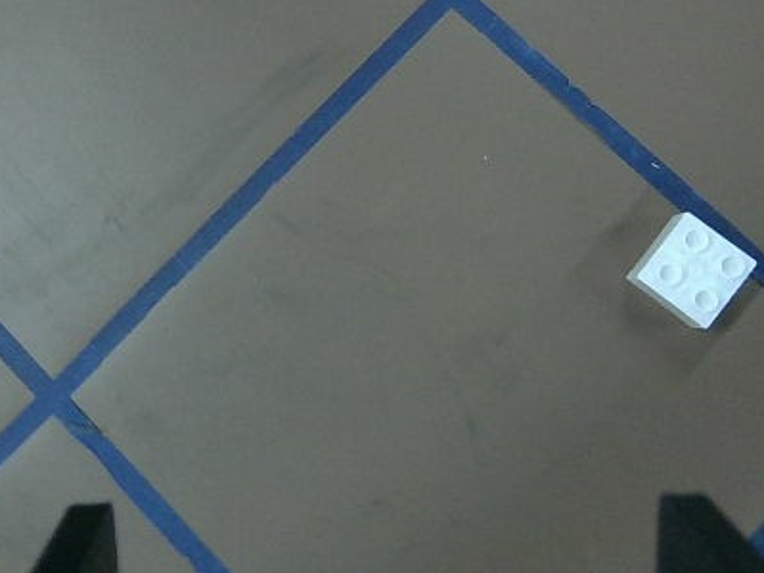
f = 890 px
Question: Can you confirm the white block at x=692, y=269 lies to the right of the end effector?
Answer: Yes

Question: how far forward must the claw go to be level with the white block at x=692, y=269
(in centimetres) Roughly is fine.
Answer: Approx. 18 cm

